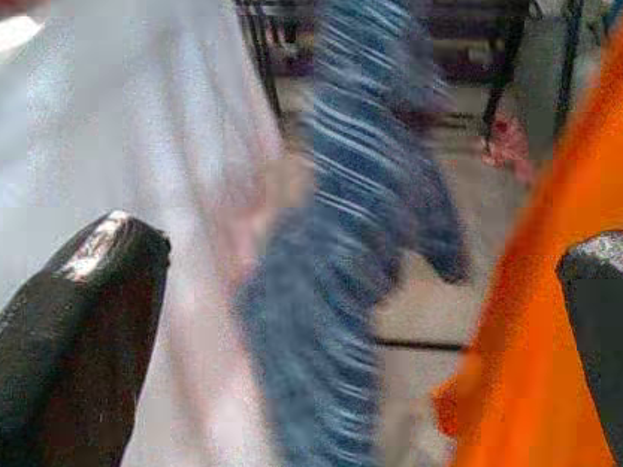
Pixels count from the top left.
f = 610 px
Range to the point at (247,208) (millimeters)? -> 610 mm
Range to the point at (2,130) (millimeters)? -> 356 mm
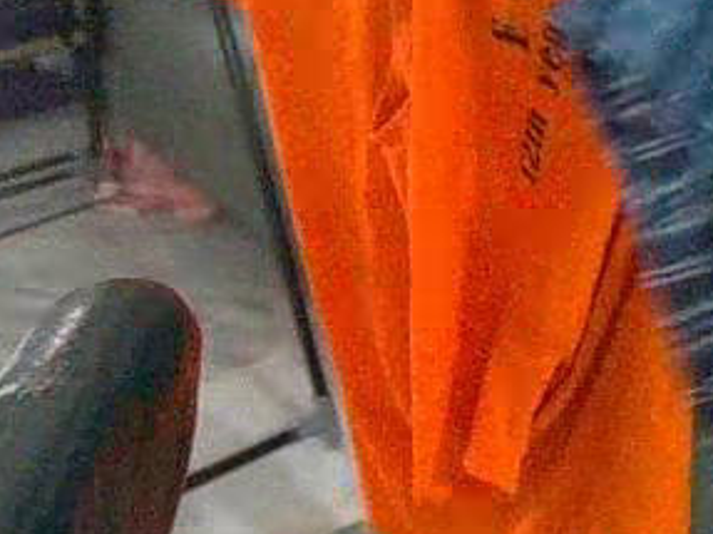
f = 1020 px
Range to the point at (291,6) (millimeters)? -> 610 mm
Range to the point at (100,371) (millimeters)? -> 79 mm
